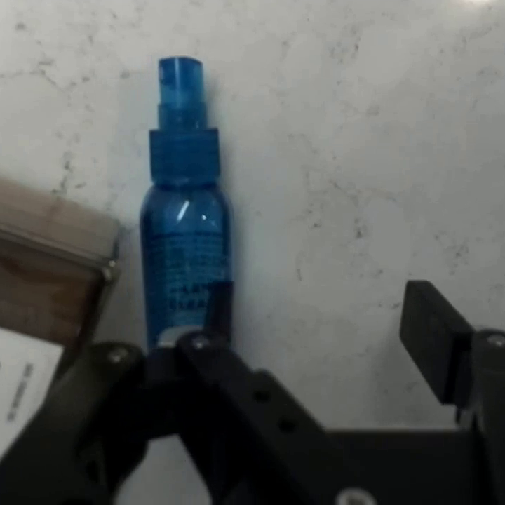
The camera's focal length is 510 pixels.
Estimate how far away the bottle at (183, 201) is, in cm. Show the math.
True size ≈ 2.7 cm
Endpoints: (143, 203), (225, 199)
Size in the image = √((225 − 143)² + (203 − 199)²) = 82 px
Distance from the camera = focal length × true size / size in the image = 510 × 2.7 / 82 = 16.8 cm
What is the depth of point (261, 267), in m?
0.201
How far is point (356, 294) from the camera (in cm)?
21.1
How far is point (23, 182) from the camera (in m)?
0.179
